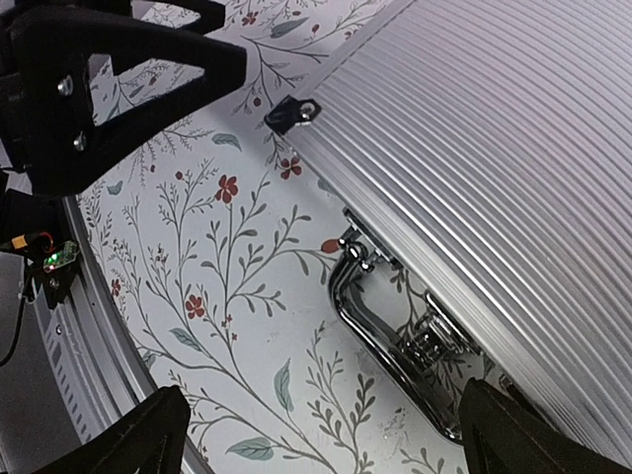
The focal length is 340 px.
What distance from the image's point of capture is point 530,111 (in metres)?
0.088

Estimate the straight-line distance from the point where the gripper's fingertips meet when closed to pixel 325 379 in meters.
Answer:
0.067

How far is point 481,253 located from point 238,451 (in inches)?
6.74

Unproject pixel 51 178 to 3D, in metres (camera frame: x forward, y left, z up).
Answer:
(0.091, 0.093, 0.020)

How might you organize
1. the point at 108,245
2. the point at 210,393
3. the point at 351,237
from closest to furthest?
the point at 351,237
the point at 210,393
the point at 108,245

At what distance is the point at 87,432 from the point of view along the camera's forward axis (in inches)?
8.59

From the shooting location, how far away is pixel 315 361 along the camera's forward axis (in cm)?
16.2

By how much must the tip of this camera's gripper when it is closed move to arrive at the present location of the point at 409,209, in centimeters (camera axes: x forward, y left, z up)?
(0.5, -2.6, 6.0)

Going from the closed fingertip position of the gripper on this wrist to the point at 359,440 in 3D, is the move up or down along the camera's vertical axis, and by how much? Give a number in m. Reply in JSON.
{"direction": "down", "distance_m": 0.048}

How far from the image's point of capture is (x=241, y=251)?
19.3 cm

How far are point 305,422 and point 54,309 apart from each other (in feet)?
0.949

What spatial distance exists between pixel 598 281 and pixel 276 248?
15.2 centimetres

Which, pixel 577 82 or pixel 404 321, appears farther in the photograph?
pixel 404 321

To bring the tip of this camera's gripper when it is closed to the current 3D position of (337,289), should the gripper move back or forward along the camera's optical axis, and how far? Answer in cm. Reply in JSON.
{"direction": "forward", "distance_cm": 5.6}

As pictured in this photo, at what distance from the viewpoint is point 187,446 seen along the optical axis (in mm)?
179

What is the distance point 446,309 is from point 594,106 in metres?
0.084

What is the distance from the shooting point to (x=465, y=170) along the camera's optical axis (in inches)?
3.67

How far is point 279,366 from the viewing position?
0.168 m

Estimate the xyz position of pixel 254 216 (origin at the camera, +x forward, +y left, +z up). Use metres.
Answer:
(0.195, 0.037, 0.011)

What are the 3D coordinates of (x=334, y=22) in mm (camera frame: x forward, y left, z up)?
(210, -12, 153)

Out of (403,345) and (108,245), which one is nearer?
(403,345)

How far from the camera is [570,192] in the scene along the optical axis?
7.9 cm

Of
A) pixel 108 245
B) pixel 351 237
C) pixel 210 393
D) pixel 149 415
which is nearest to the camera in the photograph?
pixel 149 415

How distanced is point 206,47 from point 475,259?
108mm

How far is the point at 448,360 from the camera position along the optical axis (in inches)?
5.41

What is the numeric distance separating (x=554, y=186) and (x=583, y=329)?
0.137 ft
